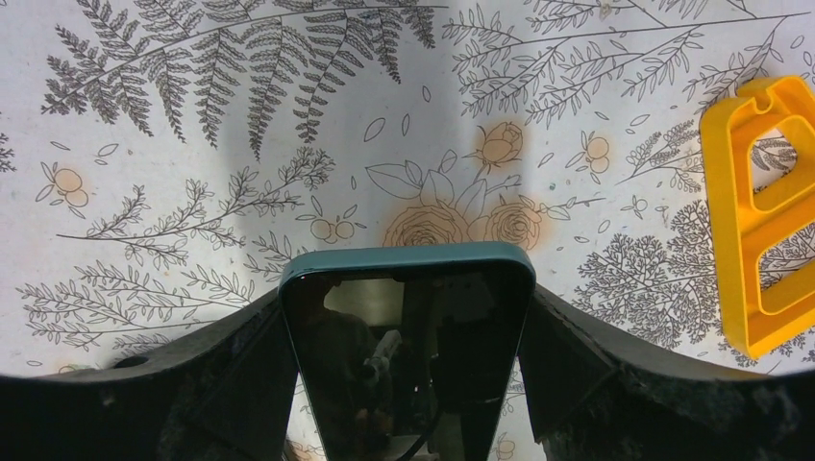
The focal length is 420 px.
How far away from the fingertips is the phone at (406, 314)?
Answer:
roughly 1.3 in
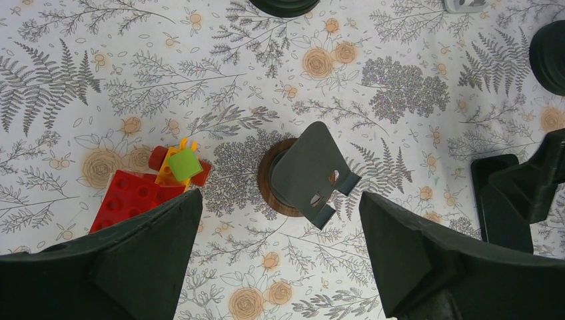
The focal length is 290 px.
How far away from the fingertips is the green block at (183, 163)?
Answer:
roughly 6.1 in
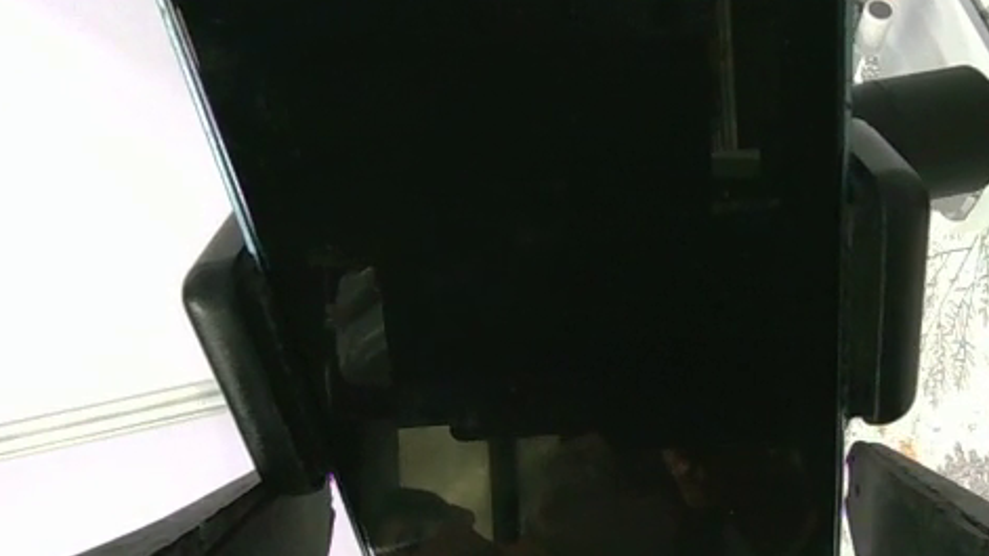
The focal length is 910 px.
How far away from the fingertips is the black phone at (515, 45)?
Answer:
roughly 3.0 in
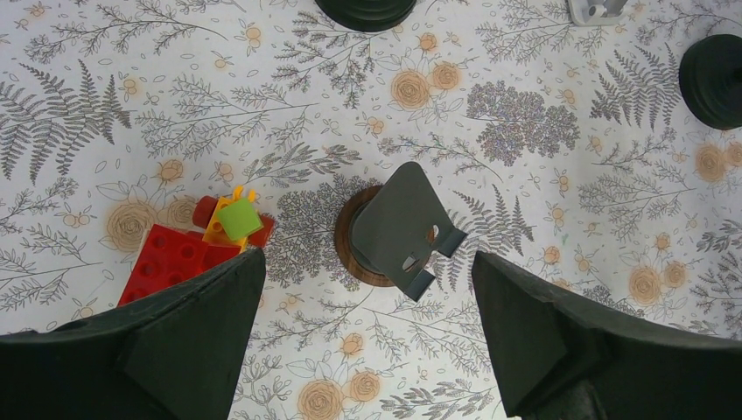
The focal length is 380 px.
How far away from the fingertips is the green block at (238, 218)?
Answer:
roughly 6.3 in
